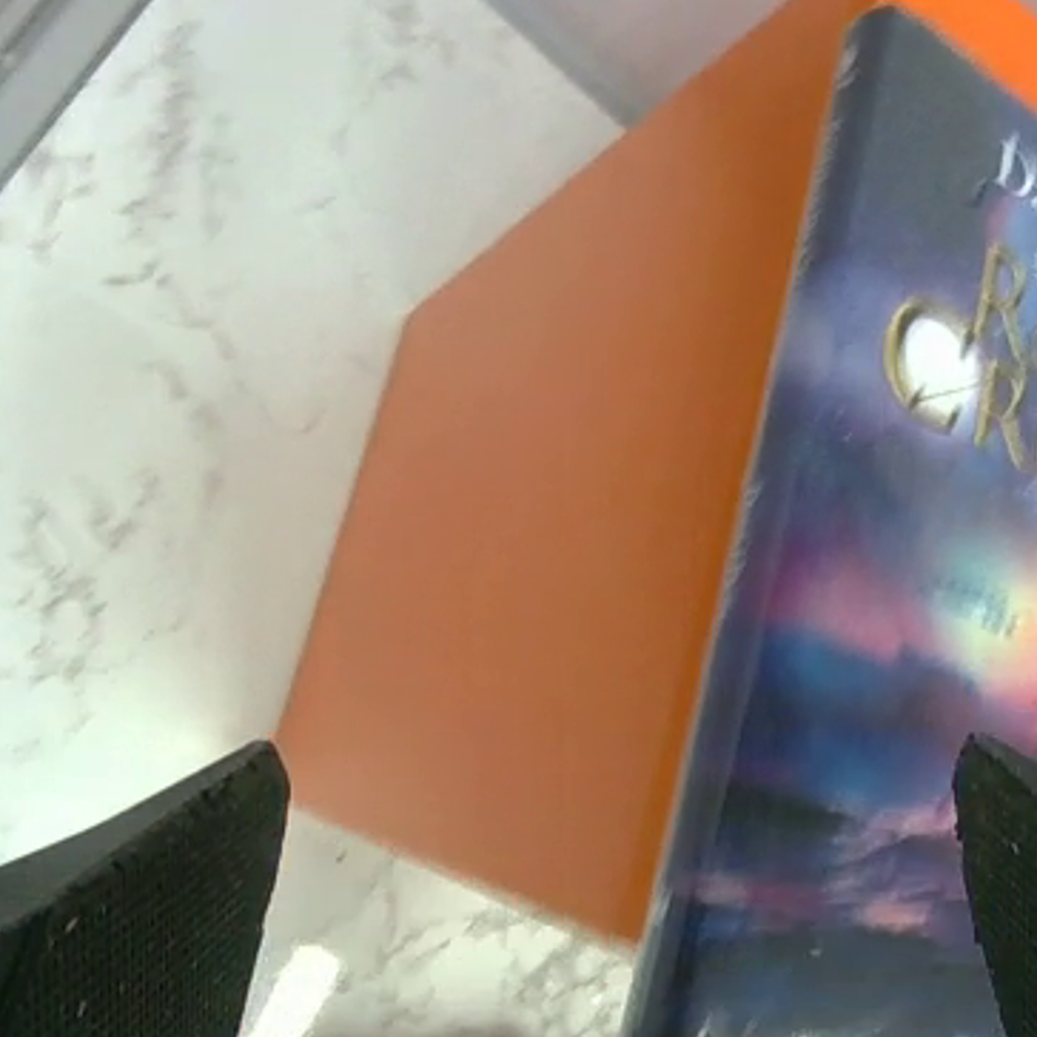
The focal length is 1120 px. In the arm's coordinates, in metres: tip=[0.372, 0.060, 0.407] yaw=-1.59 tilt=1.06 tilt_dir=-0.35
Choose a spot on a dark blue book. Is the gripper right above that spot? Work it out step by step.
Dark blue book: at (1012, 474)
Where the gripper would land: (174, 738)
Gap right in the picture ≈ 0.112 m
Gap up in the picture ≈ 0.057 m
Picture right, in the arm's axes = (cos(yaw), sin(yaw)) = (cos(-1.59), sin(-1.59)) = (-0.019, -1.000)
Picture up, in the arm's axes = (-sin(yaw), cos(yaw)) = (1.000, -0.019)
Move = gap right × picture right + gap up × picture up = 0.112 × (-0.019, -1.000) + 0.057 × (1.000, -0.019) = (0.055, -0.113) m
Goal = tip + move = (0.372, 0.060) + (0.055, -0.113) = (0.427, -0.053) m
Distance to move = √(0.055² + (-0.113)²) = 0.126 m
Lined up (within 0.02 m)? 0.126 ≥ 0.02, so no
